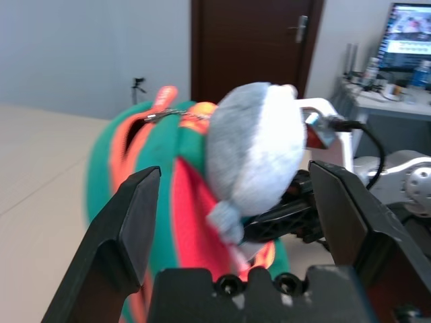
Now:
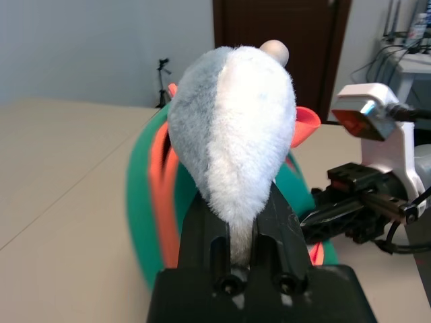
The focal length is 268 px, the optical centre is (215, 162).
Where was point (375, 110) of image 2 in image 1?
[318, 121]
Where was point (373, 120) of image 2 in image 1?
[317, 129]
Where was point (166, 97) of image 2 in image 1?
hidden
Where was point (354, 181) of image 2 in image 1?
[301, 184]
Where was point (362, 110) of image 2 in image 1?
[307, 120]
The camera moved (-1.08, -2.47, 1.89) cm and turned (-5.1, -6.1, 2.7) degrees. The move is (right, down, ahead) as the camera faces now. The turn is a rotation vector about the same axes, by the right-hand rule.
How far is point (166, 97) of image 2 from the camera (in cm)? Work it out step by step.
In image 1: hidden, so can't triangulate
Depth ≈ 268.2 cm
